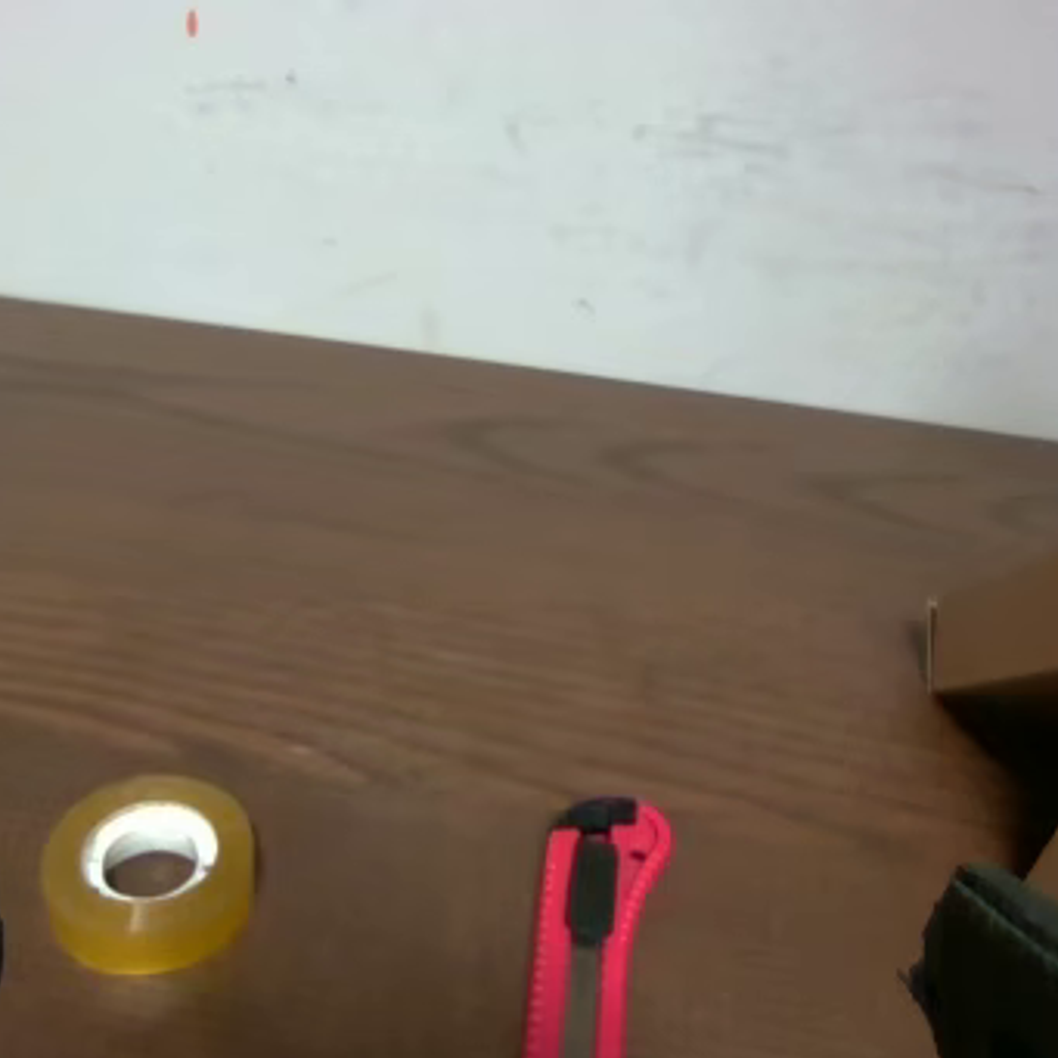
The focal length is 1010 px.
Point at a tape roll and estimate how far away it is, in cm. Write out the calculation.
Pixel: (159, 932)
Endpoints: (41, 874), (252, 874)
Size in the image = 252 - 41 = 211 px
Actual size: about 5.5 cm
Depth = focal length * actual size / size in the image = 1010 * 5.5 / 211 = 26.3 cm
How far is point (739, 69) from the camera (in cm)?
50.5
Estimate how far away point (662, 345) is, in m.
0.592
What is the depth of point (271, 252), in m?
0.593
